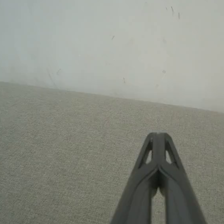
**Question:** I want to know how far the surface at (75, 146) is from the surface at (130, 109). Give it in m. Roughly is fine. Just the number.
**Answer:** 0.16

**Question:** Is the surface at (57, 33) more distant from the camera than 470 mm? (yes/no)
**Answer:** yes

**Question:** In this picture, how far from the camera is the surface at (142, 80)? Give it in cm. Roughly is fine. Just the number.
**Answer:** 60

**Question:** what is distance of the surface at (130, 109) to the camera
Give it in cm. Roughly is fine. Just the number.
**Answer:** 45

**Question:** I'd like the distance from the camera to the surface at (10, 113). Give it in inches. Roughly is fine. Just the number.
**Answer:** 17

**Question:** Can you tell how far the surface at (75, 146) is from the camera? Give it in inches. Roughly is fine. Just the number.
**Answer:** 13

